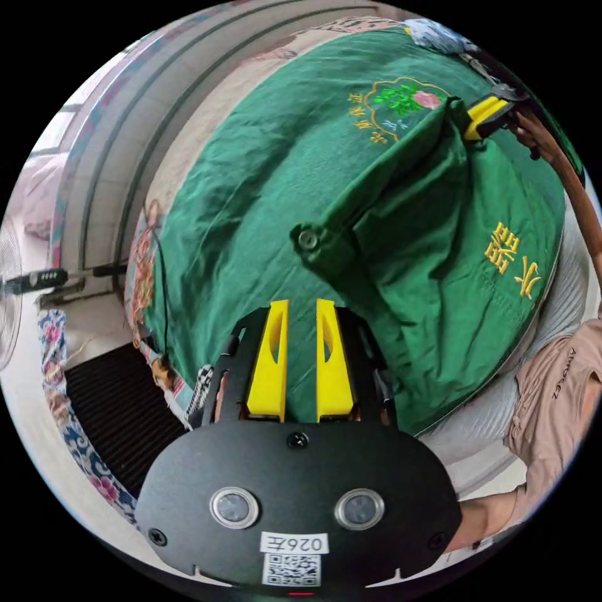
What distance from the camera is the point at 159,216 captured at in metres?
0.445

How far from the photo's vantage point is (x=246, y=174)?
328 mm

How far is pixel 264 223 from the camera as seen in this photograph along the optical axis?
14.00 inches

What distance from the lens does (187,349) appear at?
1.695 feet

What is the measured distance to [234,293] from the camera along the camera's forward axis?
415 mm

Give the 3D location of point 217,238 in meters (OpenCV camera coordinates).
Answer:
(-0.217, -0.171, 0.391)

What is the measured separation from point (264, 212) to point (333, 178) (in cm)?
16.3

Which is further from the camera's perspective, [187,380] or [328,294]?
[187,380]

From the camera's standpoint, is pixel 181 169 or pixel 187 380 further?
pixel 187 380

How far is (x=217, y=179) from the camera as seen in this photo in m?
0.336

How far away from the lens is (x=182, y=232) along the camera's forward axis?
1.299 ft

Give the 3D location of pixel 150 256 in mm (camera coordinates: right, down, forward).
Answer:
(-549, -182, 474)

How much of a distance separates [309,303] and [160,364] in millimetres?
663

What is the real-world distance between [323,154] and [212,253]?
34.9cm

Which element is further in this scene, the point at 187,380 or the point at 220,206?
the point at 187,380

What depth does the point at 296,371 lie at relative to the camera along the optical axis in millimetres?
407

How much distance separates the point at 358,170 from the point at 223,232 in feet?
1.095

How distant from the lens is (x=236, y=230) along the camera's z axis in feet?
1.263

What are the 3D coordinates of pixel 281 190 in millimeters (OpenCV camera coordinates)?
(-47, -249, 327)

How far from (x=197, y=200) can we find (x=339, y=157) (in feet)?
1.181

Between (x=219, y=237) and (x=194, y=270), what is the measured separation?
12.2cm
